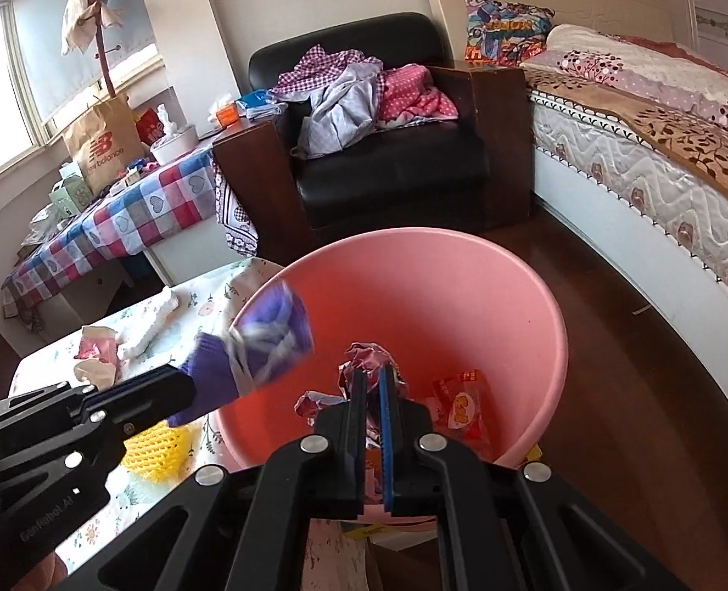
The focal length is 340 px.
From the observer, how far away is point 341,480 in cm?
7.2

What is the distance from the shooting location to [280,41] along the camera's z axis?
1158 millimetres

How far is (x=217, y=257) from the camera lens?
1063 millimetres

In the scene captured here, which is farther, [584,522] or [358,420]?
[358,420]

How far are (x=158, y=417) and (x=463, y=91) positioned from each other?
1.061 metres

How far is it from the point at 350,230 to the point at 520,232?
58.7 centimetres

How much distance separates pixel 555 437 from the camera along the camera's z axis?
0.579 meters

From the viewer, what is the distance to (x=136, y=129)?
1.095 metres

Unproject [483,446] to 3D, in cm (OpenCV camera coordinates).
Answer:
(11.4, 14.5, 28.6)

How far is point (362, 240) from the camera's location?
0.286 metres

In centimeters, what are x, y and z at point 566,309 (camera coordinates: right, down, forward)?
(54.7, 4.0, 79.7)

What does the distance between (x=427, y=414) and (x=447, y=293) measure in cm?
20.4

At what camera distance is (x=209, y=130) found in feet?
3.840

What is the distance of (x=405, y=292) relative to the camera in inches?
11.98

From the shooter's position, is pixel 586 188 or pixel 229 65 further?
pixel 229 65

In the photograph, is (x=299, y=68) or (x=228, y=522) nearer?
(x=228, y=522)

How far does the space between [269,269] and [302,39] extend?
124.8 centimetres

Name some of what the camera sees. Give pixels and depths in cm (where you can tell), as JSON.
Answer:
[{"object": "red snack packet", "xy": [460, 404], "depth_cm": 31.3}, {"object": "crumpled red wrapper", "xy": [369, 357]}]
